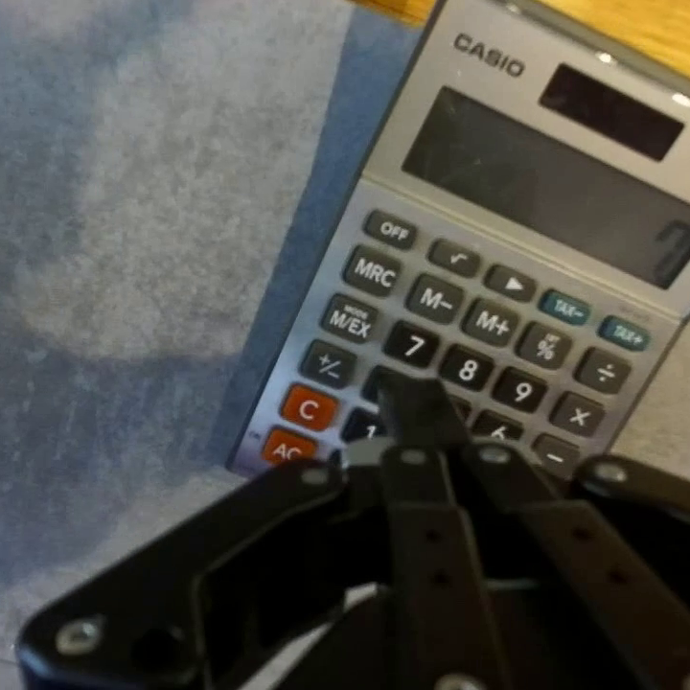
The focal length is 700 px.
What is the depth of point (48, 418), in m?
0.211
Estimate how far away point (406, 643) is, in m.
0.075
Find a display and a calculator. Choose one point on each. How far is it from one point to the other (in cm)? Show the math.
Display: at (483, 156), depth ≈ 18.2 cm
Calculator: at (572, 183), depth ≈ 18.5 cm
Offset across the image ≈ 2.5 cm
Depth offset = 18.5 - 18.2 = 0.3 cm
Distance = √(offset across the image² + depth offset²) = √(2.5² + 0.3²) = 2.5 cm
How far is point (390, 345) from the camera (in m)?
0.195
